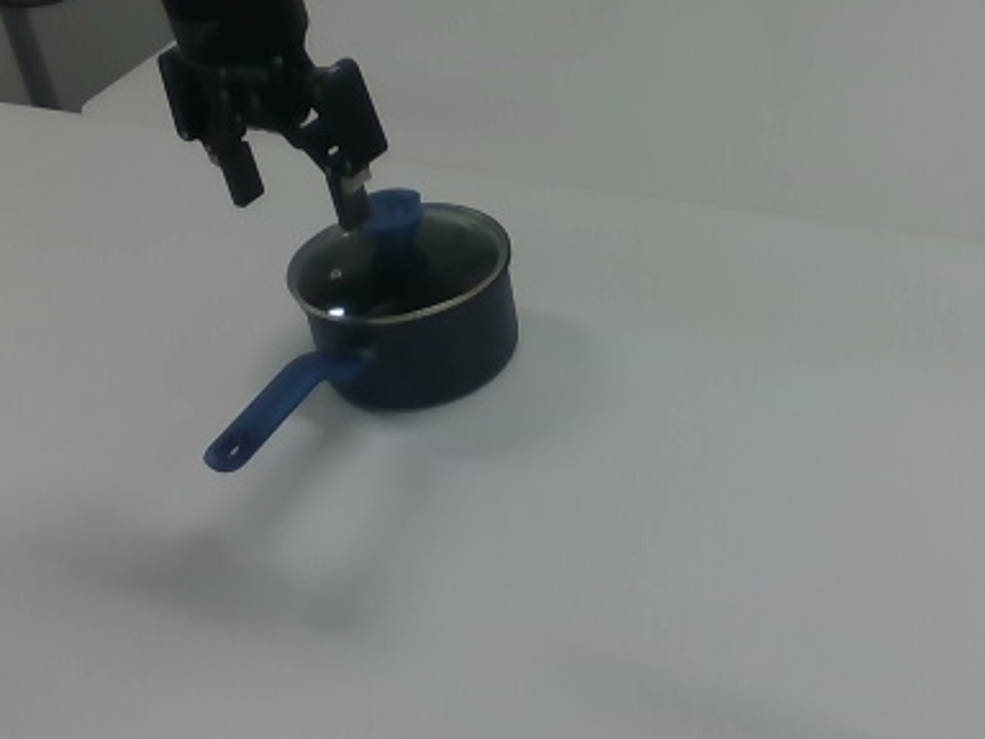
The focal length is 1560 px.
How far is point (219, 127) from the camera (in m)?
0.920
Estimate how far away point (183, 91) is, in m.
0.932
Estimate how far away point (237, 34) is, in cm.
84.7
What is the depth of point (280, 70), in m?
0.867
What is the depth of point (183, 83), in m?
0.926
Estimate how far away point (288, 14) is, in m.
0.861
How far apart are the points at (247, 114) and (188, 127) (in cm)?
6.0
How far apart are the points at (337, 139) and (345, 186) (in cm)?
3.7
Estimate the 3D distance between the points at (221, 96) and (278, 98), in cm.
3.9
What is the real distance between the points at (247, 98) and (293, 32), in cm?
4.9
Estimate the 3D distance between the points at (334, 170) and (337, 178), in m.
0.011
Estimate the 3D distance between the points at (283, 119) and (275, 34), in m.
0.050
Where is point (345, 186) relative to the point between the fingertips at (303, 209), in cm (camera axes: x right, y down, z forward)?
3.2, -1.2, -5.0
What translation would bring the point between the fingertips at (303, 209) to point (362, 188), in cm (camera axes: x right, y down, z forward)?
4.1, -1.0, -4.3
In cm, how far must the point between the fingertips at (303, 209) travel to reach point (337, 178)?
6.0
